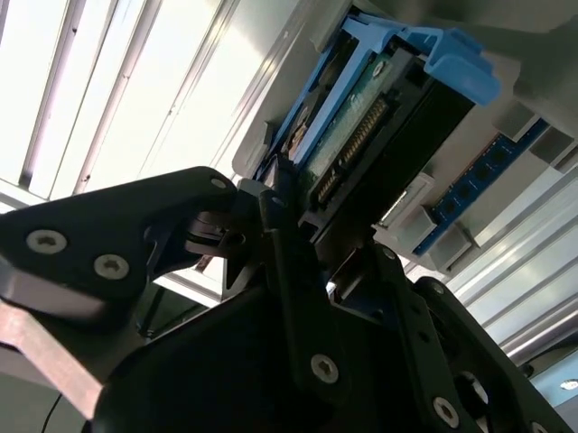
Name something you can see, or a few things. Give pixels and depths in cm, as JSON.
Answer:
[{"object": "disk", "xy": [361, 135], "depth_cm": 11.0}]

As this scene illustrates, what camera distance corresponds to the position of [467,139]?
0.837ft

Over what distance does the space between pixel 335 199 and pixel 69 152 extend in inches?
9.74

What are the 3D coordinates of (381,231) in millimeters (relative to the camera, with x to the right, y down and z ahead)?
(76, 13, 288)

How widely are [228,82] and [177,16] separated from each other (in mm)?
50

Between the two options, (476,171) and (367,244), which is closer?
(367,244)

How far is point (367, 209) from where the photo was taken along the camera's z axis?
0.114m

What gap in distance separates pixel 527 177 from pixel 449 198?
0.202 ft

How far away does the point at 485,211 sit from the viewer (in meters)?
0.287

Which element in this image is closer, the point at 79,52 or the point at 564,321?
the point at 79,52

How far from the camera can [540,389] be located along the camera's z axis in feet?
1.197

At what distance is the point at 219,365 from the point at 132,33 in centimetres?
23.7

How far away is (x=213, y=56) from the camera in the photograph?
0.775 feet

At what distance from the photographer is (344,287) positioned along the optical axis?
12.3cm

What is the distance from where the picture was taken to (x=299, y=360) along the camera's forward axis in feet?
0.209

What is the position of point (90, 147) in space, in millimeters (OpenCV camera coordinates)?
(-151, -52, 273)

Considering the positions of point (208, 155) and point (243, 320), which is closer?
point (243, 320)

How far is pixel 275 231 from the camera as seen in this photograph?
97 millimetres
